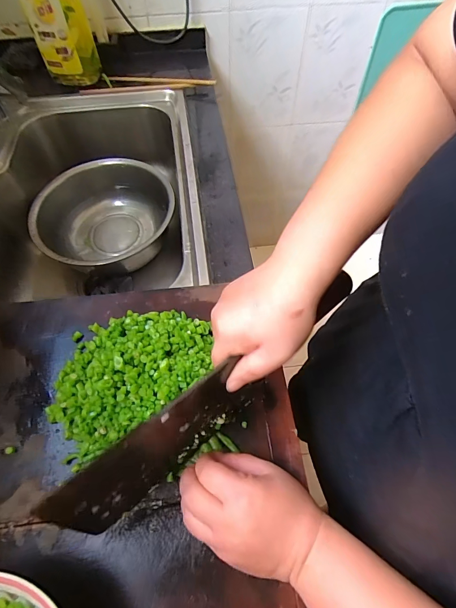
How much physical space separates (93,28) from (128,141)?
0.292 metres

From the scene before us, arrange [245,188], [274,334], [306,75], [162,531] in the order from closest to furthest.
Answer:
[274,334], [162,531], [306,75], [245,188]

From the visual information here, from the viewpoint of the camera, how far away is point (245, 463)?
279 mm

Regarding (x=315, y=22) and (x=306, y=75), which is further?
(x=306, y=75)

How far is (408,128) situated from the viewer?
240 millimetres

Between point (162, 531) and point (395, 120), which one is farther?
point (162, 531)

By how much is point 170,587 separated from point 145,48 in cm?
106.1

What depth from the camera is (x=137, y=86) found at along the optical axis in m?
0.731

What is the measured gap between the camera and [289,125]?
1050 millimetres

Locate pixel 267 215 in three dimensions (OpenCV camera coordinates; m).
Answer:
(0.164, -0.365, 1.338)

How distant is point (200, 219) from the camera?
20.28 inches

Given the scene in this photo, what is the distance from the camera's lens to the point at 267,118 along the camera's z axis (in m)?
1.031

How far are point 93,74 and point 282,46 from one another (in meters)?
0.510

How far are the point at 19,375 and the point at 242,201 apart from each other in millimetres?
1055

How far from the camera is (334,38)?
2.754ft

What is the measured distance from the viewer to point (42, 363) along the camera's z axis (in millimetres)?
365

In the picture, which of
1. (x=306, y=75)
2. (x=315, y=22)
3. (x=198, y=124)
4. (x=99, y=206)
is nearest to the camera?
(x=198, y=124)

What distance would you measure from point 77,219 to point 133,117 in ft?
0.884

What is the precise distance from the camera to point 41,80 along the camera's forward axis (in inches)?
34.39

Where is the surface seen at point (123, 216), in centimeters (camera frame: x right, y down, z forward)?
(-24.2, -20.1, 74.7)

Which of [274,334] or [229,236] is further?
[229,236]

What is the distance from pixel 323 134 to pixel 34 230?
3.116 feet

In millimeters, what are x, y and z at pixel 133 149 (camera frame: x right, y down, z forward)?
(-240, -390, 821)
